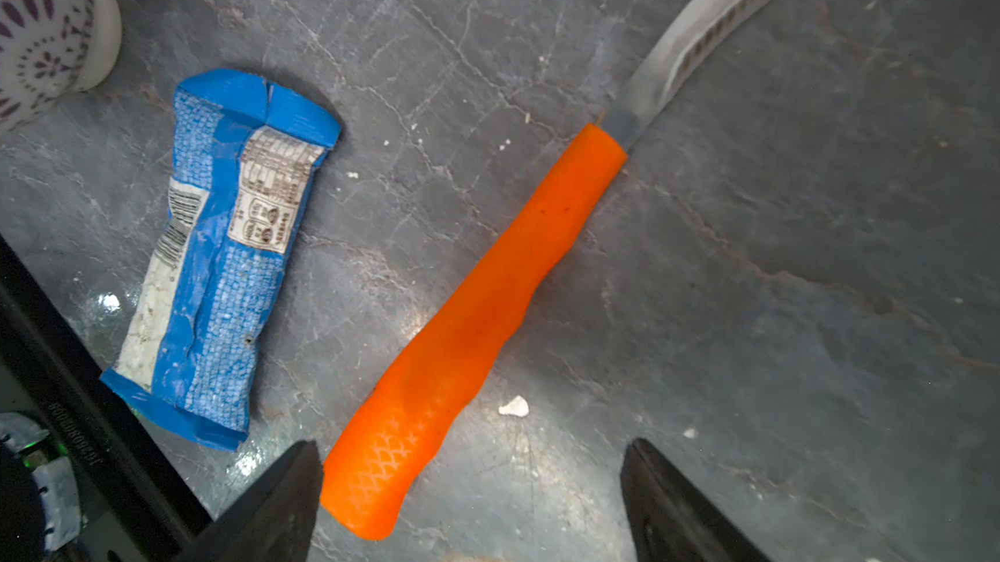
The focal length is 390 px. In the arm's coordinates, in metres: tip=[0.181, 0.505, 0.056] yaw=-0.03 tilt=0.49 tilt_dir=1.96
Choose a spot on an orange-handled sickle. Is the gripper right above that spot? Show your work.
Orange-handled sickle: pixel (392, 437)
Where the gripper would land: (500, 393)
Gap right in the picture: about -0.033 m
Gap up in the picture: about -0.009 m
Picture right, in the arm's axes = (cos(yaw), sin(yaw)) = (cos(-0.03), sin(-0.03)) = (1.000, -0.030)
Picture up, in the arm's axes = (-sin(yaw), cos(yaw)) = (0.030, 1.000)
Move = gap right * picture right + gap up * picture up = -0.033 * (1.000, -0.030) + (-0.009) * (0.030, 1.000) = (-0.033, -0.008) m
New position = tip + move = (0.181, 0.505) + (-0.033, -0.008) = (0.148, 0.497) m
Length of the move = sqrt((-0.033)^2 + (-0.008)^2) = 0.034 m
Lined up (within 0.02 m)? 0.034 >= 0.02, so no
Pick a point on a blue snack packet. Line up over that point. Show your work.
Blue snack packet: pixel (257, 136)
Where the gripper would land: (500, 393)
Gap right in the picture: about -0.084 m
Gap up in the picture: about 0.083 m
Picture right, in the arm's axes = (cos(yaw), sin(yaw)) = (cos(-0.03), sin(-0.03)) = (1.000, -0.030)
Picture up, in the arm's axes = (-sin(yaw), cos(yaw)) = (0.030, 1.000)
Move = gap right * picture right + gap up * picture up = -0.084 * (1.000, -0.030) + 0.083 * (0.030, 1.000) = (-0.082, 0.086) m
New position = tip + move = (0.181, 0.505) + (-0.082, 0.086) = (0.099, 0.591) m
Length of the move = sqrt((-0.082)^2 + 0.086^2) = 0.119 m
Lined up already (within 0.02 m)? 0.119 >= 0.02, so no
